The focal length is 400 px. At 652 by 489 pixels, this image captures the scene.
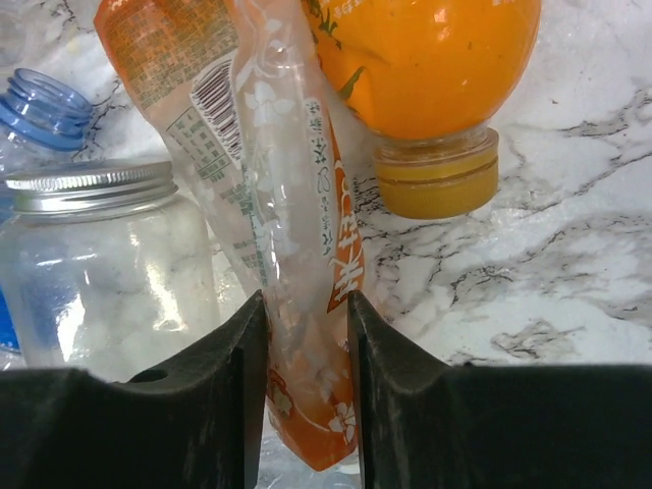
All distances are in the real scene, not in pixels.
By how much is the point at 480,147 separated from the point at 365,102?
0.038 metres

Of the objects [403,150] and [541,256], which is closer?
[403,150]

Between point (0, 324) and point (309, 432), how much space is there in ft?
0.466

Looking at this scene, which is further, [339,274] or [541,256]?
[541,256]

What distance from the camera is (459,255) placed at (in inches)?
6.50

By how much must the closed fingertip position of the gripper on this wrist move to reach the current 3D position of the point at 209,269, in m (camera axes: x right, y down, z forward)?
(-0.050, -0.009, 0.036)

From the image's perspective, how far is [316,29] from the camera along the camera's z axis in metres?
0.105

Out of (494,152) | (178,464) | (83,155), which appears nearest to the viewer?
(178,464)

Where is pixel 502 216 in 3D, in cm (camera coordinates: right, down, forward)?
(6.9, -1.2, 15.7)

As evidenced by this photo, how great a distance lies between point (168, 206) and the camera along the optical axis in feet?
0.509

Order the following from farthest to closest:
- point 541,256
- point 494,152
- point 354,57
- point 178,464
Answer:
1. point 541,256
2. point 494,152
3. point 354,57
4. point 178,464

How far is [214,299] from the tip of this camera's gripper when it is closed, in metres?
0.064

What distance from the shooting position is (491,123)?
0.148 metres

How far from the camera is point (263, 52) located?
106 mm

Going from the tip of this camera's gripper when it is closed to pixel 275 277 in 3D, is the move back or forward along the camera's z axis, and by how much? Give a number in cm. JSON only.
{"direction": "back", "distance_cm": 3.0}

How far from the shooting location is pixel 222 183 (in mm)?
130

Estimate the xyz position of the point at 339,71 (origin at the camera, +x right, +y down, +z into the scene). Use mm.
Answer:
(3, -47, 107)

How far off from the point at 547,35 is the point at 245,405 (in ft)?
0.495

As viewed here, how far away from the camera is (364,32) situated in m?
0.094

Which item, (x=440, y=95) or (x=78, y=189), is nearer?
(x=440, y=95)

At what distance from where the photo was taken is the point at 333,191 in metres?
0.119

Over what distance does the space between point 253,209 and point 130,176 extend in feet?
0.169

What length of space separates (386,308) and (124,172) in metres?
0.117

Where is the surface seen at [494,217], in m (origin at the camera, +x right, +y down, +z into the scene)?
(0.066, -0.012, 0.158)

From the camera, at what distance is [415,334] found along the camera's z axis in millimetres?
180

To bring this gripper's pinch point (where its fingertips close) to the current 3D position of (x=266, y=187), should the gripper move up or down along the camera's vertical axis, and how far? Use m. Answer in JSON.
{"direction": "up", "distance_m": 0.036}
